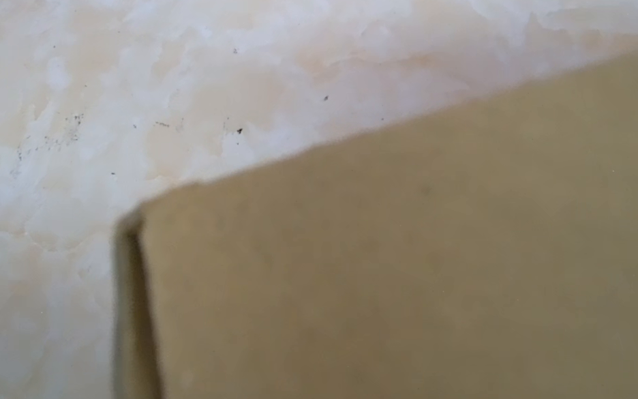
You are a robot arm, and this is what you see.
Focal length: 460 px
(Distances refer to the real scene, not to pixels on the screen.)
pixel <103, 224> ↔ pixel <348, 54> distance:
15.2 cm
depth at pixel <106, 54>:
25.8 cm
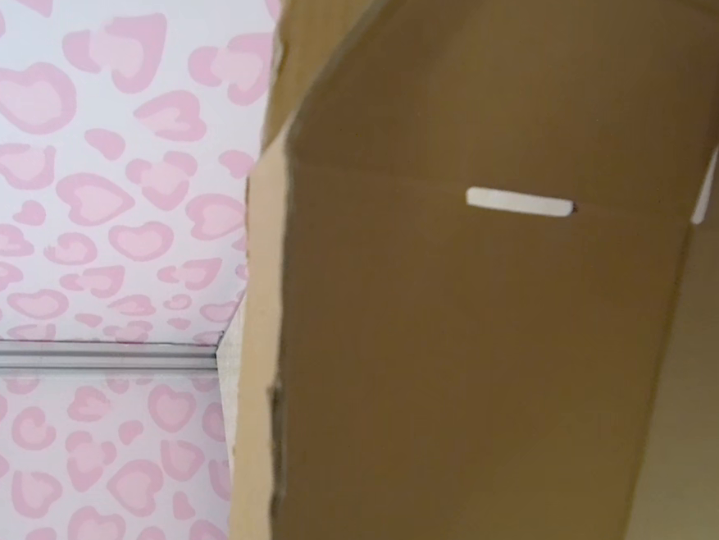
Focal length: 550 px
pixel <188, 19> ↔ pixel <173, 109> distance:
7.9 cm
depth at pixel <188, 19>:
41.8 cm
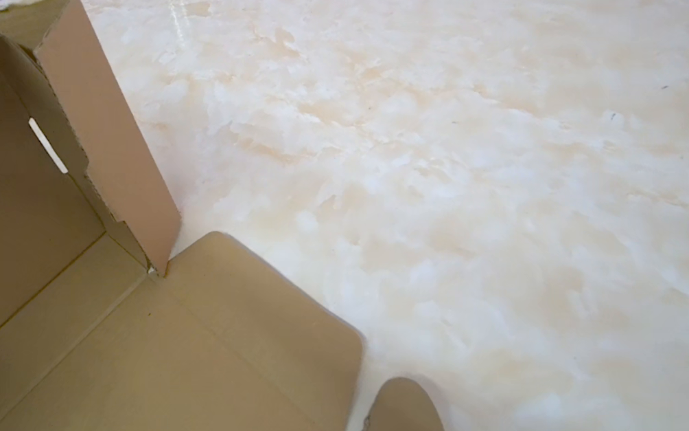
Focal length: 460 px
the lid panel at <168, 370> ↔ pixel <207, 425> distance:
3.7 cm
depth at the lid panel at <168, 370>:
24.3 cm
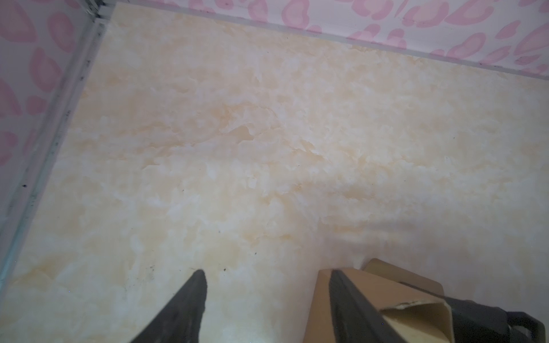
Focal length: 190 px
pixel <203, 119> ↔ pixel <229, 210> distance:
15.0 cm
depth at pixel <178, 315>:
6.7 cm
